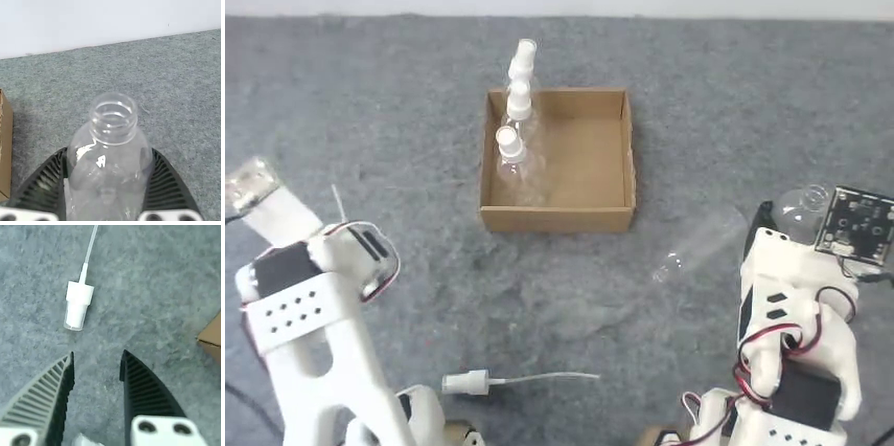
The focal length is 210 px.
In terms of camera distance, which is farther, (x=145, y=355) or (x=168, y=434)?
(x=145, y=355)

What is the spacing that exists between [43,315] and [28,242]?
0.07 m

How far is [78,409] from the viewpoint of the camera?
0.22 m

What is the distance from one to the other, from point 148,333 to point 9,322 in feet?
0.46

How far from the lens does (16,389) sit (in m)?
0.21

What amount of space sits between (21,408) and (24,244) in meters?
0.15

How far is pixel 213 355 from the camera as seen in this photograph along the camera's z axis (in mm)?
226

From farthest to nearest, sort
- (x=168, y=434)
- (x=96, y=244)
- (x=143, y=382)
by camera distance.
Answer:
(x=96, y=244)
(x=143, y=382)
(x=168, y=434)

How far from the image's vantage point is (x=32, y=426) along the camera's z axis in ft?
0.25

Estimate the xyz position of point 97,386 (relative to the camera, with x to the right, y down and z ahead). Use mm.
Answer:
(-13, 54, 219)

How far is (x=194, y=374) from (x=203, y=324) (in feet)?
0.18

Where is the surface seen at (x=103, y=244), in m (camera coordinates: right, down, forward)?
(-0.006, -0.083, 0.191)

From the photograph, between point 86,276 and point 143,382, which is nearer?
point 143,382

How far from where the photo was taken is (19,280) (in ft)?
0.61

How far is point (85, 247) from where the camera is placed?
18.9 centimetres

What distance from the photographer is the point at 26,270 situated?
18.7 centimetres

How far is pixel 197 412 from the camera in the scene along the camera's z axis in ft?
0.81

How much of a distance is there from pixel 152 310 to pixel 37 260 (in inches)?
4.80

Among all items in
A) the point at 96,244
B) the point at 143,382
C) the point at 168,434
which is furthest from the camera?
the point at 96,244

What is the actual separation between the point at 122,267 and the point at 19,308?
10.6cm

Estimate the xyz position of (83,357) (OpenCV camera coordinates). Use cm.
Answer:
(-2.8, 2.2, 21.1)

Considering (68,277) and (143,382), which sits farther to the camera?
(68,277)

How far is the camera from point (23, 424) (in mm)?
78
